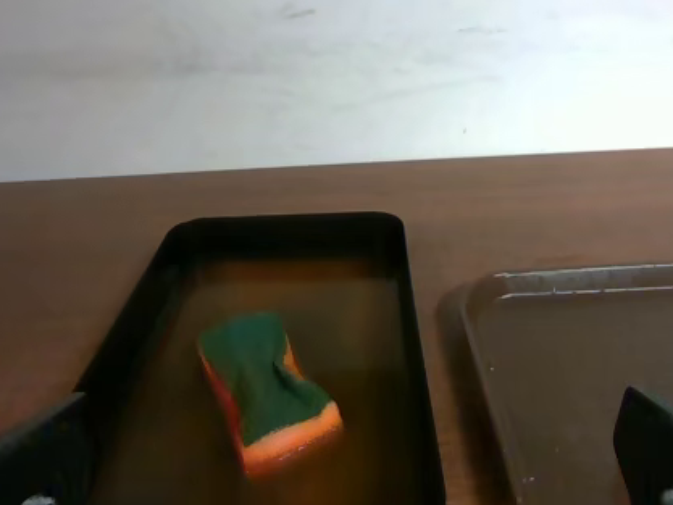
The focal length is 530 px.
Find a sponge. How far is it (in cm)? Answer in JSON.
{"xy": [283, 417], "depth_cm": 26.8}
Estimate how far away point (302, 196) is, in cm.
55.5
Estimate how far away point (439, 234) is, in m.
0.48
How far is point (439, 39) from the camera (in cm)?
55.6
